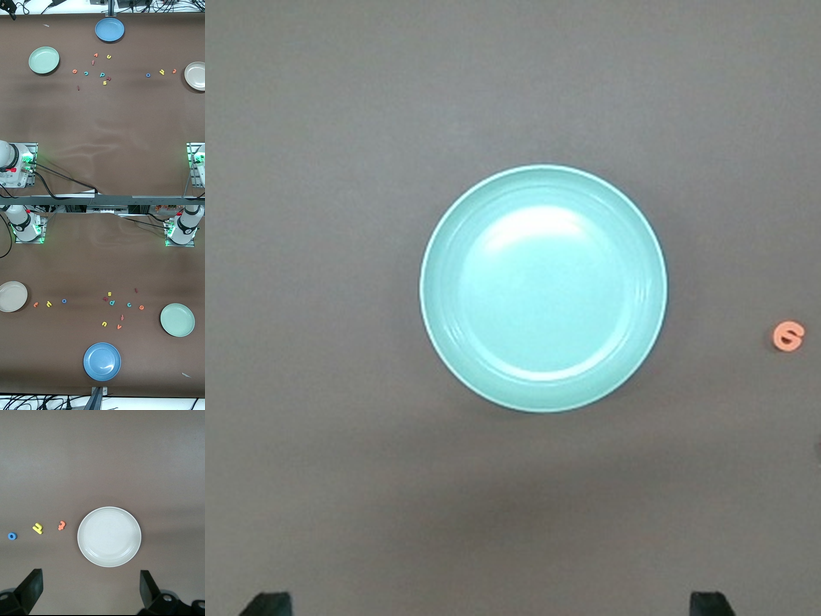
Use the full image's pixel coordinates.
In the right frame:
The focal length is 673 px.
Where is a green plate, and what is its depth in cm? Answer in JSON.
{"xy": [545, 286], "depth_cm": 55.6}
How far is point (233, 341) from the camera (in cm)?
56.3
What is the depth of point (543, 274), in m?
0.554
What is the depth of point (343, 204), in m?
0.549
